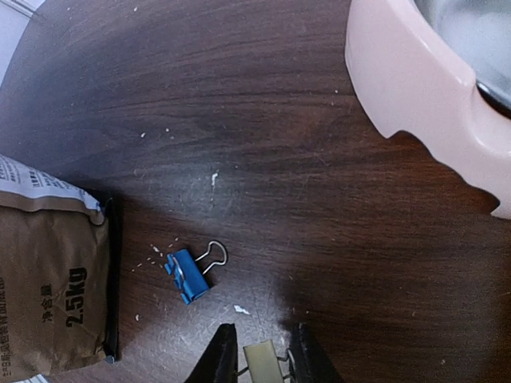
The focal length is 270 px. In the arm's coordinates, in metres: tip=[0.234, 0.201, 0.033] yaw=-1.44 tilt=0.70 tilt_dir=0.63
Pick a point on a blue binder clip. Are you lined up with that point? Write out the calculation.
Blue binder clip: pixel (190, 282)
Spot straight below the gripper: (285, 317)
Error right in the image ≈ -0.045 m
Error up in the image ≈ 0.015 m
Image right, in the arm's axes = (cos(yaw), sin(yaw)) = (cos(-1.44), sin(-1.44)) = (0.130, -0.991)
Image up, in the arm's axes = (-sin(yaw), cos(yaw)) = (0.991, 0.130)
Move = error right × image right + error up × image up = -0.045 × (0.130, -0.991) + 0.015 × (0.991, 0.130) = (0.009, 0.047) m
Target = tip + move = (0.234, 0.201) + (0.009, 0.047) = (0.243, 0.248) m
Distance to move = √(0.009² + 0.047²) = 0.048 m
Lined up (within 0.02 m)? 0.048 ≥ 0.02, so no
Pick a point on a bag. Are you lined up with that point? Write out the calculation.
Bag: pixel (56, 270)
Spot straight below the gripper: (285, 317)
Error right in the image ≈ -0.107 m
Error up in the image ≈ 0.016 m
Image right, in the arm's axes = (cos(yaw), sin(yaw)) = (cos(-1.44), sin(-1.44)) = (0.130, -0.991)
Image up, in the arm's axes = (-sin(yaw), cos(yaw)) = (0.991, 0.130)
Move = error right × image right + error up × image up = -0.107 × (0.130, -0.991) + 0.016 × (0.991, 0.130) = (0.002, 0.108) m
Target = tip + move = (0.234, 0.201) + (0.002, 0.108) = (0.236, 0.309) m
Distance to move = √(0.002² + 0.108²) = 0.108 m
Lined up (within 0.02 m)? 0.108 ≥ 0.02, so no
